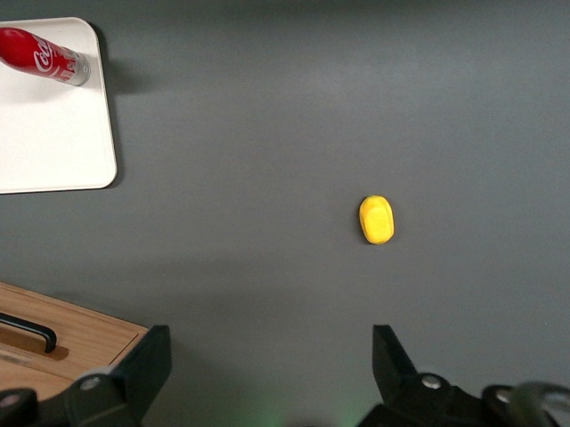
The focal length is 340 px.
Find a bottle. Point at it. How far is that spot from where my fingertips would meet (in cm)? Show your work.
Where the fingertips would meet: pixel (267, 331), depth ≈ 15.5 cm
Bottle: pixel (42, 55), depth ≈ 44.8 cm
Ahead = object depth − fingertip depth = 44.8 − 15.5 = 29.3 cm
Right of the fingertips ≈ -31.5 cm
Down from the fingertips ≈ -26.2 cm
Straight-line distance = √(ahead² + right² + down²) = √(29.3² + (-31.5)² + (-26.2)²) = 50.4 cm
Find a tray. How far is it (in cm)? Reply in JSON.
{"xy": [53, 133], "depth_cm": 56.9}
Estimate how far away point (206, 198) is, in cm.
58.4
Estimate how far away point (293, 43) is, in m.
0.536
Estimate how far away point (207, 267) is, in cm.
60.6
